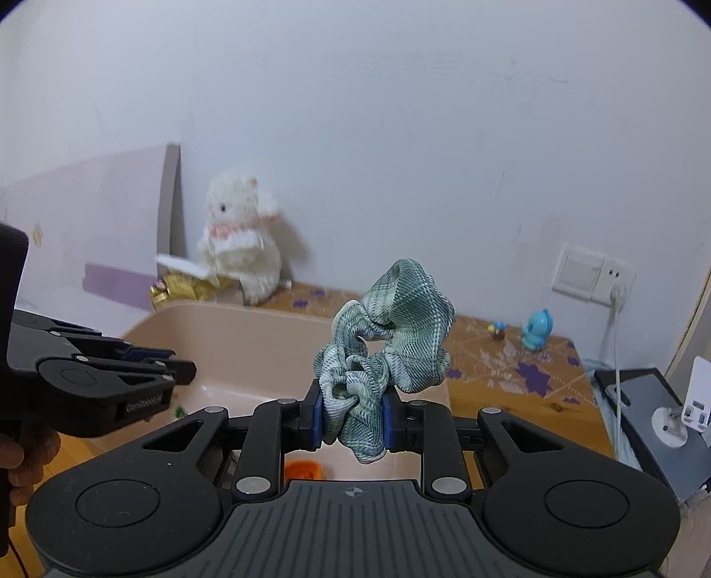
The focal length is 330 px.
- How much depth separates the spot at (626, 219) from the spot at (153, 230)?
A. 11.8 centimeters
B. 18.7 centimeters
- B. 18.7 centimeters
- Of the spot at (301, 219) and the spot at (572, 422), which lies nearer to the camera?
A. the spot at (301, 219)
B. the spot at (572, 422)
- B. the spot at (572, 422)
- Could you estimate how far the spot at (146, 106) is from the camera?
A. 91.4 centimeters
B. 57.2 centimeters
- B. 57.2 centimeters
